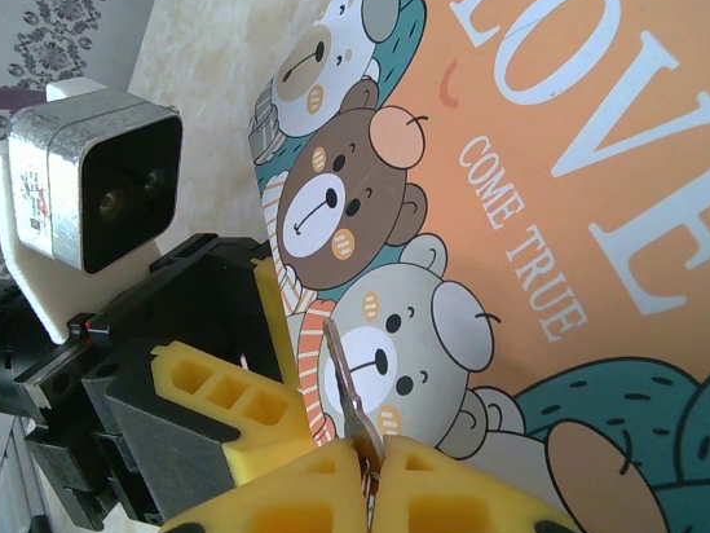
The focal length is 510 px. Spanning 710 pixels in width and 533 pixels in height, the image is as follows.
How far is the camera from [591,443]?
0.255 ft

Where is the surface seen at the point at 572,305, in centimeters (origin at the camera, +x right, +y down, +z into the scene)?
(3.6, 0.7, 8.4)

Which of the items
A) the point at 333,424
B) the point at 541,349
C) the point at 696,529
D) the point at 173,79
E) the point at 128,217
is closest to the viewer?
the point at 696,529

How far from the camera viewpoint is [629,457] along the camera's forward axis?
2.89 inches

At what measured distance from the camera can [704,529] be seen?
0.066m

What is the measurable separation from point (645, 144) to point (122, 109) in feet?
0.425

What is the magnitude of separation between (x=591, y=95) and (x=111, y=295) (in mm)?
156

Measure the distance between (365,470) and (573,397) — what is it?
1.39 inches

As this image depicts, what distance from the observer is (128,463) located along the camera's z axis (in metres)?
0.151

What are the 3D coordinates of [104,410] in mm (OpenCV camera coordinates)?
(-70, 40, 140)

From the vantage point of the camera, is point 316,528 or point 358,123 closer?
point 316,528

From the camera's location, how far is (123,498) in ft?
0.524

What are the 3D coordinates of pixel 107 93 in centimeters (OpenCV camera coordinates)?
(-7.1, -4.9, 14.6)

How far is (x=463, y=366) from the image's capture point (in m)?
0.097

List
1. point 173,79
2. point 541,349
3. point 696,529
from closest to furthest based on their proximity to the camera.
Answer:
1. point 696,529
2. point 541,349
3. point 173,79

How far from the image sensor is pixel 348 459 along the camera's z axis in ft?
0.265

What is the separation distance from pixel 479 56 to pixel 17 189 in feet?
0.398

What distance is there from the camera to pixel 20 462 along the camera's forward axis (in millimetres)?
594

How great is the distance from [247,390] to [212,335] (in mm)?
63

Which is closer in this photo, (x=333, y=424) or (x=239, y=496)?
(x=239, y=496)

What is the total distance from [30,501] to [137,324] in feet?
1.700

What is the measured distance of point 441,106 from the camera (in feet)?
0.382
